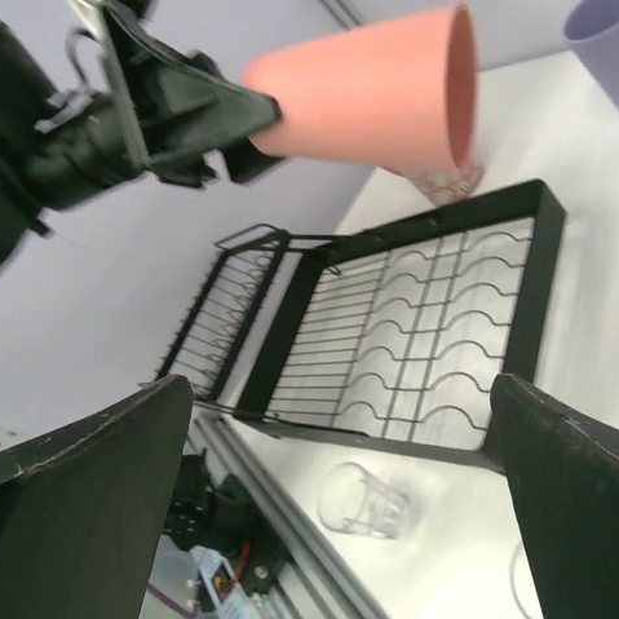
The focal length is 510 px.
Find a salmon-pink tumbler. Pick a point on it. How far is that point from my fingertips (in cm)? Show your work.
Where the fingertips would meet: at (340, 383), depth ~ 14.9 cm
Salmon-pink tumbler: at (380, 93), depth ~ 26.1 cm
Forward = object depth - fingertip depth = 26.1 - 14.9 = 11.2 cm
Right of the fingertips ~ 1.8 cm
Down from the fingertips ~ -13.4 cm
Total distance = sqrt(forward**2 + right**2 + down**2) = sqrt(11.2**2 + 1.8**2 + (-13.4)**2) = 17.6 cm
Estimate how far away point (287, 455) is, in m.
0.67
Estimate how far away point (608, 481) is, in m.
0.09
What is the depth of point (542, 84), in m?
0.69
